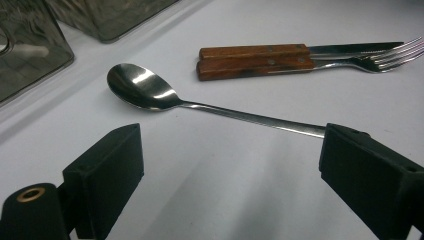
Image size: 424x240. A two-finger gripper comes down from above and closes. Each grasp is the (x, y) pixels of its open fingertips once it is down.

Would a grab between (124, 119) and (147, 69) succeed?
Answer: Yes

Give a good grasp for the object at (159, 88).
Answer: [[113, 133], [153, 60]]

